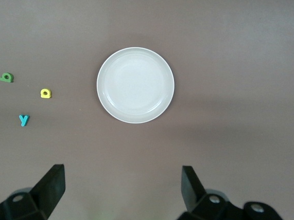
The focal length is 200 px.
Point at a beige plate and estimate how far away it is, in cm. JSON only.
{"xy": [135, 84], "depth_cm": 52.8}
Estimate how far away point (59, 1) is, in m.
0.485
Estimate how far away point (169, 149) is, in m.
0.572
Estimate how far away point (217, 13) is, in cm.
49.2
